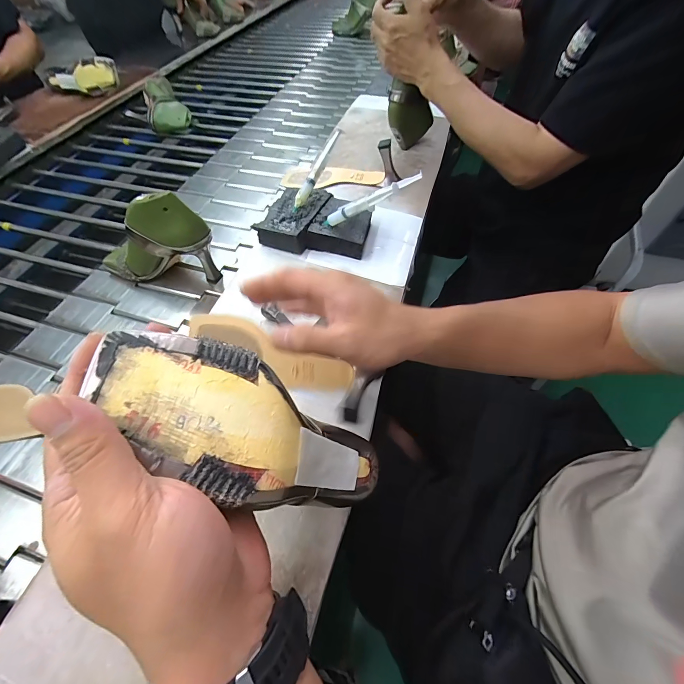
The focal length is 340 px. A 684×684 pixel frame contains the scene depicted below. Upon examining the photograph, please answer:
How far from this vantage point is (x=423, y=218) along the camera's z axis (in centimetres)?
57.7

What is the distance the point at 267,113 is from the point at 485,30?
0.607m

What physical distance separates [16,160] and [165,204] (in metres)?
0.700

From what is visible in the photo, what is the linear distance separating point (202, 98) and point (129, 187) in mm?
528

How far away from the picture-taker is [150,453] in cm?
16.0

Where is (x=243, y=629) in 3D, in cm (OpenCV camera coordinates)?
(-4.2, 12.3, 14.4)

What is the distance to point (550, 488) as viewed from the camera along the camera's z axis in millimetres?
371

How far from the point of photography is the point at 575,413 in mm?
460

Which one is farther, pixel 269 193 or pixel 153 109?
pixel 153 109

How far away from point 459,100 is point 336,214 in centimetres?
29.7

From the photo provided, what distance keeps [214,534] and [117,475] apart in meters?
0.046

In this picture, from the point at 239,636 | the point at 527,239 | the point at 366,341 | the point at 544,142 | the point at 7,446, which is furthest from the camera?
the point at 527,239

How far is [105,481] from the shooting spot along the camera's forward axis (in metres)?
0.133

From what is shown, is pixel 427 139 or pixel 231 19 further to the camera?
pixel 231 19

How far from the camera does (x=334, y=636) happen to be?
0.846 metres

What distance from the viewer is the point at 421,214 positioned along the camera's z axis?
58.6cm

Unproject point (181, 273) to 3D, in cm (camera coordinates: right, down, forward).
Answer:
(-28.8, -12.3, 60.4)

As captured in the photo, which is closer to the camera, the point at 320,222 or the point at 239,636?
the point at 239,636

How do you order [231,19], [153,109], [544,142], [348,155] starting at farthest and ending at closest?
[231,19] > [153,109] > [348,155] > [544,142]

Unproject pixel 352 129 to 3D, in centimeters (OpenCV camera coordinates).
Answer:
(2.4, -49.3, 78.1)

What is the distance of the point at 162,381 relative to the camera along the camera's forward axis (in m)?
0.173

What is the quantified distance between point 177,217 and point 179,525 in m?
0.459

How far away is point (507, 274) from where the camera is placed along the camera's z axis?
0.829 metres
